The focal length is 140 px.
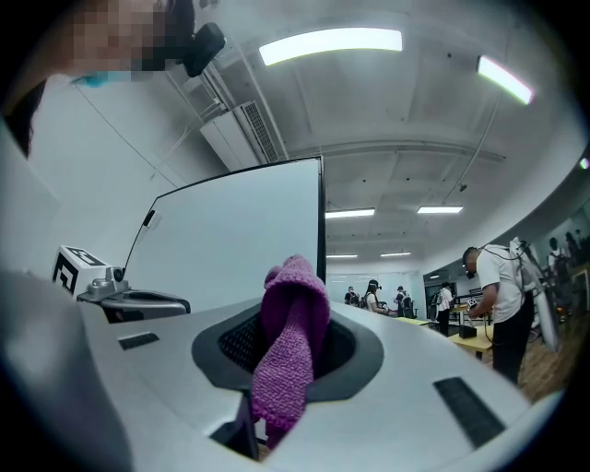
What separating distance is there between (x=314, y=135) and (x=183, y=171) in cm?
191.4

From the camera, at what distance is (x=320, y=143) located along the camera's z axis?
6.589 feet

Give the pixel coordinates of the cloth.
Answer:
(289, 347)

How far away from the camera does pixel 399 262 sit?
4538 millimetres

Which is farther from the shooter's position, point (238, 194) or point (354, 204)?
point (354, 204)

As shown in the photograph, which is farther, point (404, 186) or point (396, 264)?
point (396, 264)

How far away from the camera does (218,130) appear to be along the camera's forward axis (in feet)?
4.471

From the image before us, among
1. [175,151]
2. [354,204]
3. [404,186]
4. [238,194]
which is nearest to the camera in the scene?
[238,194]

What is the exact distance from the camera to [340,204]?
141.77 inches

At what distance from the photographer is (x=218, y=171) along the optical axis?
6.334 ft

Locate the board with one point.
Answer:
[241, 234]

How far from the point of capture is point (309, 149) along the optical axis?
210.8 centimetres

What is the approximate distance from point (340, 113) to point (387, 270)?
5197mm

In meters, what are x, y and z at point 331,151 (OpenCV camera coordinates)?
(0.639, -1.312, 2.063)

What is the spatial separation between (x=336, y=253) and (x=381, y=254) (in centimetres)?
176.3

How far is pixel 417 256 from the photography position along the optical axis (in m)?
4.382

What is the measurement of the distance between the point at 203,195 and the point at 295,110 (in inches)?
74.58

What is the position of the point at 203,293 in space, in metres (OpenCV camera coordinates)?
(-0.266, 0.186, 0.354)

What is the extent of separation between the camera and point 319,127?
5.865 ft
